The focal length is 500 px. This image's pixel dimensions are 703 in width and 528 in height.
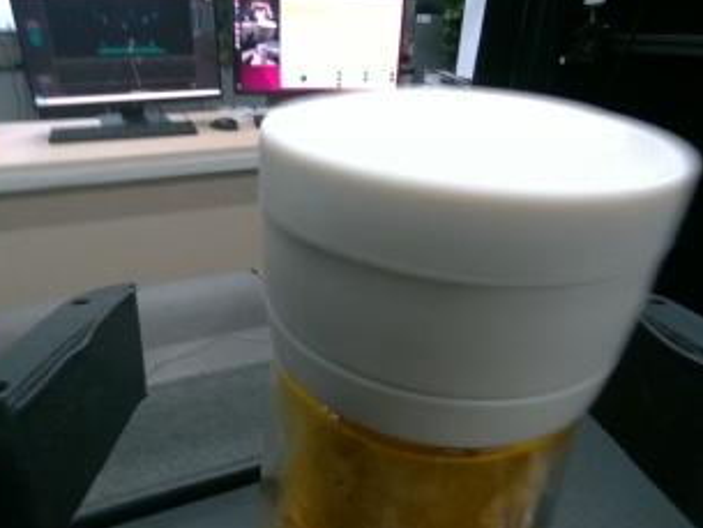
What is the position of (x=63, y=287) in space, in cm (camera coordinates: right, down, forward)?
(-81.6, 6.5, 135.7)

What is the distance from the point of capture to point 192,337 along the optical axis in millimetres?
1767

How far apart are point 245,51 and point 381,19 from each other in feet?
1.59

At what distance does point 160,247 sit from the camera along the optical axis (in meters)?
1.44

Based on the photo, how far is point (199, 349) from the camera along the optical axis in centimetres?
170.5

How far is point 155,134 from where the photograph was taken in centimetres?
151.5

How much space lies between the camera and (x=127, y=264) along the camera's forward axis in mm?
1413

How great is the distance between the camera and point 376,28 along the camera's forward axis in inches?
69.51

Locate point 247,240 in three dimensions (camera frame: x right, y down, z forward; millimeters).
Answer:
(-334, -74, 1587)

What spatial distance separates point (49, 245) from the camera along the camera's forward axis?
4.245ft

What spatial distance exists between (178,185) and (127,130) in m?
0.32

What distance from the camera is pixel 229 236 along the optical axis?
154.7cm

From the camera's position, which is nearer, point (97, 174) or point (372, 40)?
point (97, 174)

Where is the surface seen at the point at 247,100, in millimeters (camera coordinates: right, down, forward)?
(-374, -587, 1775)

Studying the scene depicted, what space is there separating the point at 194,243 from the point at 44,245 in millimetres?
405

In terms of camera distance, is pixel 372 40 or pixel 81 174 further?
pixel 372 40

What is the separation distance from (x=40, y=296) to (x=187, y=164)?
0.56m

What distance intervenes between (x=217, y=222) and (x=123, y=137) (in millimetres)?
386

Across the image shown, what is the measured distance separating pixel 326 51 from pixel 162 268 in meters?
0.94

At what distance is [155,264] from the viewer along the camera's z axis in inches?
57.21
